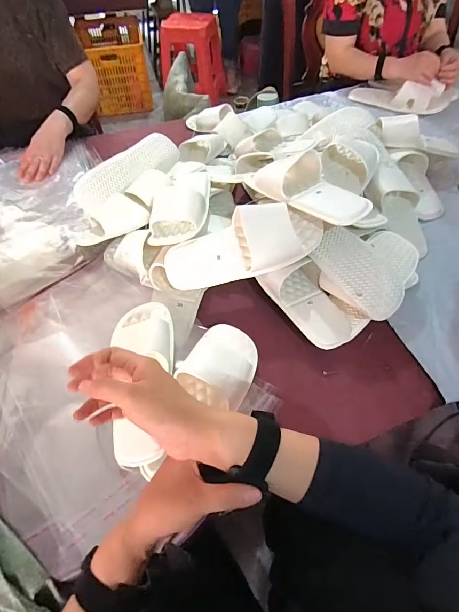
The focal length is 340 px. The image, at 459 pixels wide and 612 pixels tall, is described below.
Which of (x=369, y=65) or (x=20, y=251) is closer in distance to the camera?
(x=20, y=251)

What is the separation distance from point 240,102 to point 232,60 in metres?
1.112

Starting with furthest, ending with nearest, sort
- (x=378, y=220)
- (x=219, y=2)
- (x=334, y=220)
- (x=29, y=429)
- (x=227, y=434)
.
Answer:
(x=219, y=2)
(x=378, y=220)
(x=334, y=220)
(x=29, y=429)
(x=227, y=434)

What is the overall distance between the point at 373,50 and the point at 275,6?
2.200ft

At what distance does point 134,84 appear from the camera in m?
2.009

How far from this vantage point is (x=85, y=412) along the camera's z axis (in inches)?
12.60

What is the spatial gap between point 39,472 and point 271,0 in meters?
1.812

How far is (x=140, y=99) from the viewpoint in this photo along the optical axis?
6.832 ft

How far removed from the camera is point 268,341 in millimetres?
577

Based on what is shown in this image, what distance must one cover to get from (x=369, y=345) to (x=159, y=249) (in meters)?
0.402

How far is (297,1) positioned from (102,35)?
160.4 cm

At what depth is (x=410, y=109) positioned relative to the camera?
94.0 cm

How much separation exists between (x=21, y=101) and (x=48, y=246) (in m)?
0.492

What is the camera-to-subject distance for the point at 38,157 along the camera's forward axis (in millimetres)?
838

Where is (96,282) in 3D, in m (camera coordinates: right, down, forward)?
(-0.248, -0.043, 0.633)

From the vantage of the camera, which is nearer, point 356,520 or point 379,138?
point 356,520

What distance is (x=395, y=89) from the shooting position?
961 millimetres

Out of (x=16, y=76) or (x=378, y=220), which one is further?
(x=16, y=76)

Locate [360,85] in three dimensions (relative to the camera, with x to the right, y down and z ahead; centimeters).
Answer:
(38.8, -65.4, 100.8)

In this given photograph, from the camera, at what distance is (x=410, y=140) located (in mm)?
717

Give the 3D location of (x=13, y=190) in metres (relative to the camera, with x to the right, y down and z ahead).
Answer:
(-0.507, -0.269, 0.797)

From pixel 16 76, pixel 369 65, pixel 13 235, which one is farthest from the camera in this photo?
pixel 369 65

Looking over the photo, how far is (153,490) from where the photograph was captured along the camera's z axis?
11.83 inches
